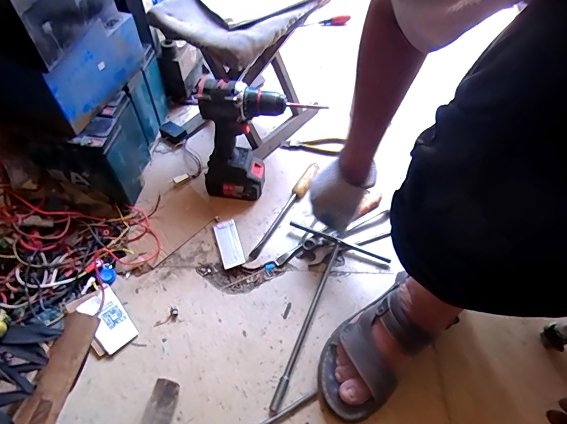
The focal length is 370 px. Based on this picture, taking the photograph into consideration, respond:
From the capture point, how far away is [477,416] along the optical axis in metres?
0.55

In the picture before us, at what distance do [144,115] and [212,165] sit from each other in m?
0.22

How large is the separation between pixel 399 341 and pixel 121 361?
413 millimetres

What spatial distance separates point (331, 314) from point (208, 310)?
20.9cm

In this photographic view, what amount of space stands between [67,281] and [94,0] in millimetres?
459

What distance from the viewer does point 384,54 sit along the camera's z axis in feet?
1.55

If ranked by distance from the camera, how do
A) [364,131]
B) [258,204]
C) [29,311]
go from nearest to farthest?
1. [364,131]
2. [29,311]
3. [258,204]

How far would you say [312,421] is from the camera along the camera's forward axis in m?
0.53

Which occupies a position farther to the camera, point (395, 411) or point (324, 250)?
point (324, 250)

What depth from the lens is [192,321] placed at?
60.5cm

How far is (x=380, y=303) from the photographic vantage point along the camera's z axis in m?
0.55

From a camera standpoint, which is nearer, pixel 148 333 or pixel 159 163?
pixel 148 333

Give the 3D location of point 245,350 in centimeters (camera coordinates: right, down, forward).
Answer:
(-6.0, 22.1, 58.1)

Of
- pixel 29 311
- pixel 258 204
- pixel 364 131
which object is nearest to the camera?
pixel 364 131

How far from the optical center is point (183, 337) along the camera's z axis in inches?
23.22

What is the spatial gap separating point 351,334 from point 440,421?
0.18 metres

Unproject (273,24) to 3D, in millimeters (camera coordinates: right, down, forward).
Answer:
(-17, -317, 617)

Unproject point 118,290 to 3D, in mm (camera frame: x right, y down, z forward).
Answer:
(-284, 135, 629)

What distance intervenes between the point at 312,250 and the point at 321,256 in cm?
2.0

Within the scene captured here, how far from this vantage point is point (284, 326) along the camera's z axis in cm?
60.5

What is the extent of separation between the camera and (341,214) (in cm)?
59.5

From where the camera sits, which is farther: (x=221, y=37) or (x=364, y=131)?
(x=221, y=37)

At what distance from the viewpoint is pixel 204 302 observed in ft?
2.04
